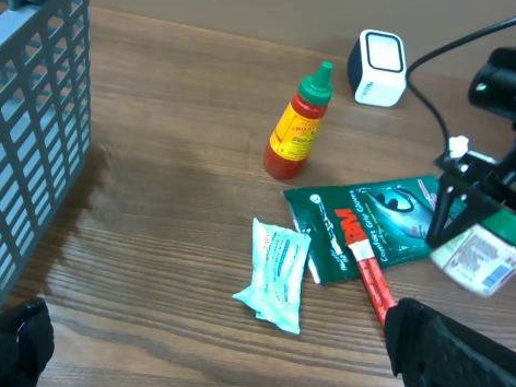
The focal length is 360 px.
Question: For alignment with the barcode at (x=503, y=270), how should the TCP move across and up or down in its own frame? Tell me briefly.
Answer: Go 26.4 centimetres right and 14.1 centimetres down.

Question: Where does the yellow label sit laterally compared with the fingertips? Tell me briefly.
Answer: 9.0 centimetres right or so.

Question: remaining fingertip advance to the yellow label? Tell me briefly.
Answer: About 37.6 centimetres along the axis.

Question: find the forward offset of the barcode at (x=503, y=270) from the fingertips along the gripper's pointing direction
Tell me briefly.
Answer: 19.5 centimetres or so.

